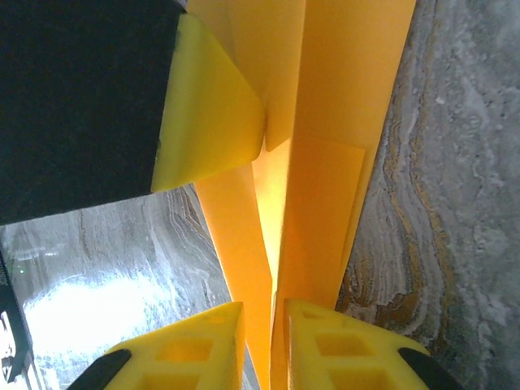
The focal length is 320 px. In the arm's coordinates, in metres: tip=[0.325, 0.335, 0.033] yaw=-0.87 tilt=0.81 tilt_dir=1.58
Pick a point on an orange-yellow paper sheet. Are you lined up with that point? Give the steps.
Orange-yellow paper sheet: pixel (318, 60)
Going straight down, the gripper lands at: (281, 308)
Error right in the image: about 0.017 m
Error up in the image: about 0.073 m
Image right, in the arm's axes = (cos(yaw), sin(yaw)) = (cos(-0.87), sin(-0.87)) = (0.645, -0.764)
Image up, in the arm's axes = (-sin(yaw), cos(yaw)) = (0.764, 0.645)
Move = error right * image right + error up * image up = 0.017 * (0.645, -0.764) + 0.073 * (0.764, 0.645) = (0.067, 0.034) m
Goal = tip + move = (0.325, 0.335) + (0.067, 0.034) = (0.392, 0.369) m
Distance to move = sqrt(0.067^2 + 0.034^2) = 0.075 m
Lined up (within 0.02 m)? 0.075 >= 0.02, so no
